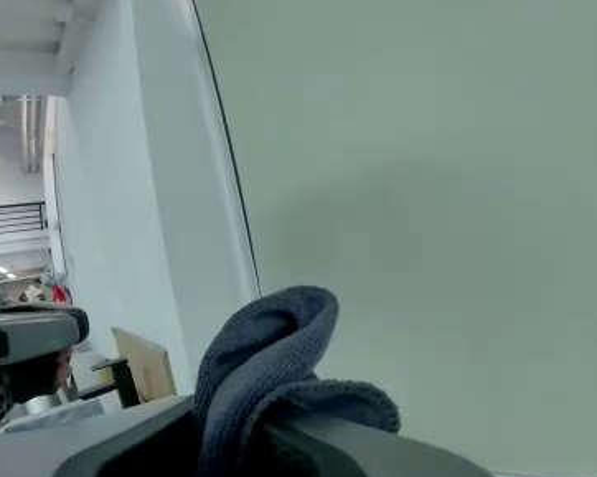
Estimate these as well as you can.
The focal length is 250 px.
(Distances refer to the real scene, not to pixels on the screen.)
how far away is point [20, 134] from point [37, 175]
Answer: About 130.0 cm.
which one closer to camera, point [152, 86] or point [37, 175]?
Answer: Point [152, 86].
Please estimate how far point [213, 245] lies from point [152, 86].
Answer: About 43.8 cm.
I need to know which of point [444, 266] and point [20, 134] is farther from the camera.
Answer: Point [20, 134].
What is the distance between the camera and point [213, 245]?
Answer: About 55.9 cm.
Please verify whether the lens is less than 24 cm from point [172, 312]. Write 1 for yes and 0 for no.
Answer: 0
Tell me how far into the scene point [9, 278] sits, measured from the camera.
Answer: About 358.1 cm.
